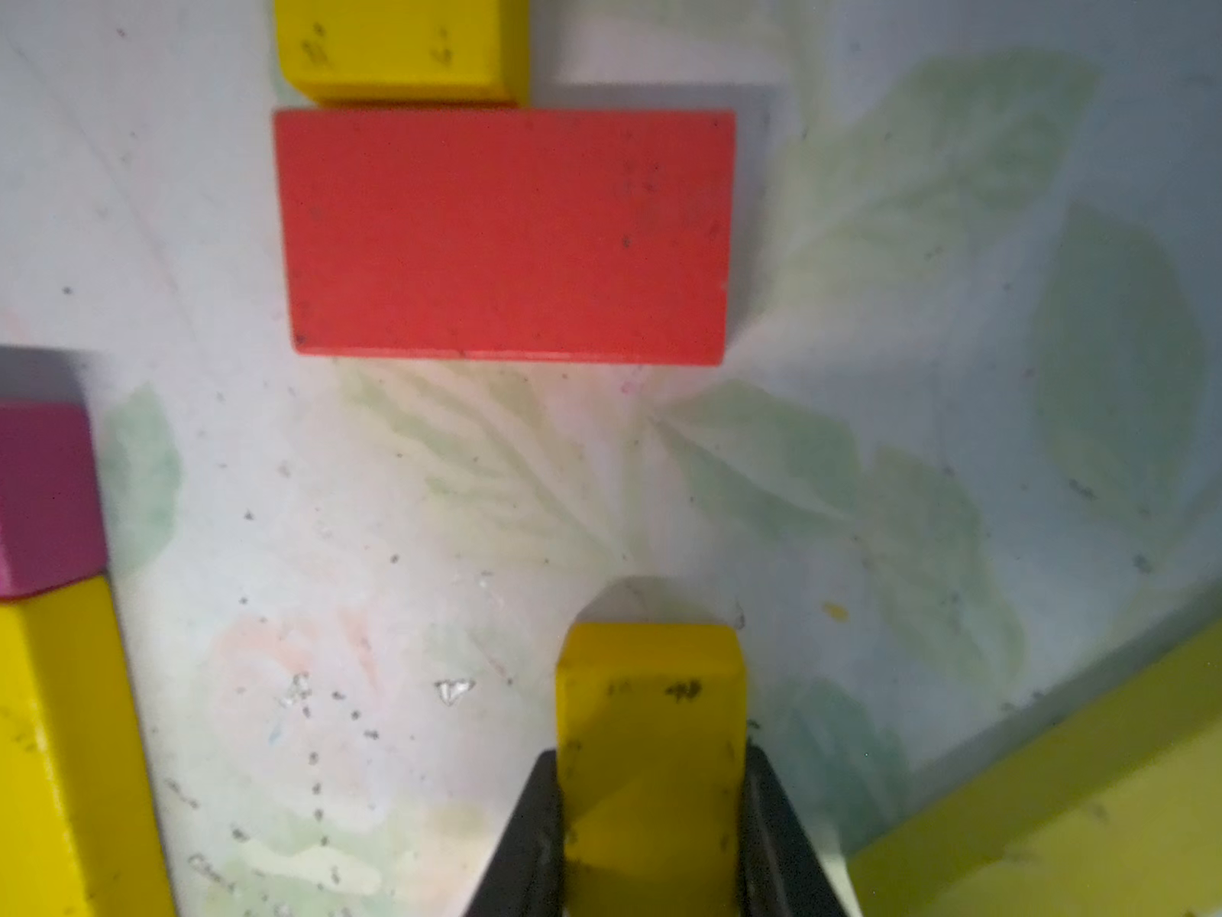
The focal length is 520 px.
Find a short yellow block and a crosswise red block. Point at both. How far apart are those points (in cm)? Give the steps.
Short yellow block: at (652, 682), depth ≈ 7.7 cm
Crosswise red block: at (489, 234), depth ≈ 6.8 cm
Gap in the image plane ≈ 6.3 cm
Depth gap = 7.7 - 6.8 = 0.9 cm
Total distance = √(gap in the image plane² + depth gap²) = √(6.3² + 0.9²) = 6.4 cm
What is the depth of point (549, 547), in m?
0.09
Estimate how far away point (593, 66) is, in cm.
7.6
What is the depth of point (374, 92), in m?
0.07
